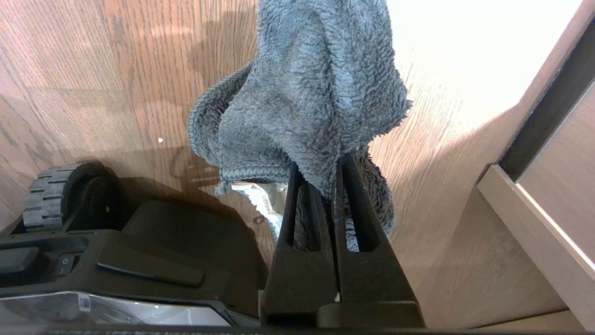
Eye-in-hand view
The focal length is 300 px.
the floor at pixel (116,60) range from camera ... 40 cm
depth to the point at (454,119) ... 50 cm
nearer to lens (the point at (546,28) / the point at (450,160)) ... the point at (546,28)
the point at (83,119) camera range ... 44 cm
